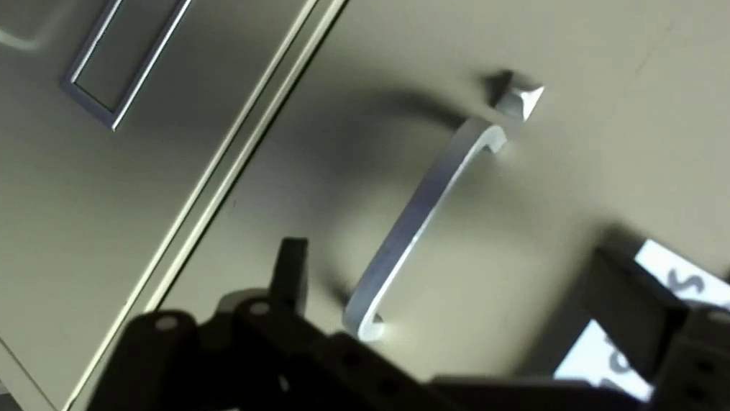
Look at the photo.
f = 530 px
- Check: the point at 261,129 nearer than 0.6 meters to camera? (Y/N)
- Y
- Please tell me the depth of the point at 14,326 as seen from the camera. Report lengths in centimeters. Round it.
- About 29 centimeters from the camera.
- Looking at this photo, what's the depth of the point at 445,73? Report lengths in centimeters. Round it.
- 23 centimeters.
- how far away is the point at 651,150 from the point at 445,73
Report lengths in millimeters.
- approx 83 millimeters
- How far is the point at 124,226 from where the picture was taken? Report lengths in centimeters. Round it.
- The camera is 28 centimeters from the point at 124,226.
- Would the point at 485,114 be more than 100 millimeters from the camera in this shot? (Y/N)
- Y
